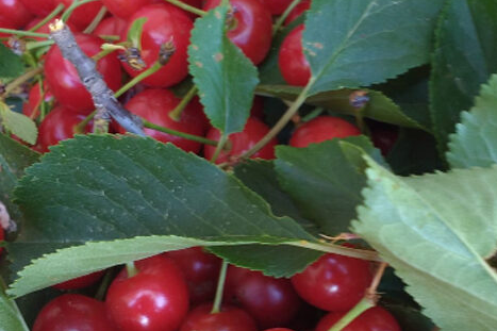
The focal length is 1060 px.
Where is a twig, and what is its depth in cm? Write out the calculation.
Position in the image: (93, 79)
Edges: (51, 23), (138, 135)
Apparent size = sqrt((138 - 51)^2 + (135 - 23)^2) = 142 px
Real size ≈ 2.8 cm
Depth = focal length * real size / apparent size = 1060 * 2.8 / 142 = 20.9 cm
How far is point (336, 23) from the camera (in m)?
0.239
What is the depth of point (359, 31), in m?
0.241
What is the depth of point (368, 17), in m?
0.241
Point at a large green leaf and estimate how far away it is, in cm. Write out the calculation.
Position in the image: (142, 205)
Edges: (16, 193), (305, 231)
Apparent size = sqrt((305 - 16)^2 + (231 - 193)^2) = 291 px
Real size ≈ 5.9 cm
Depth = focal length * real size / apparent size = 1060 * 5.9 / 291 = 21.5 cm
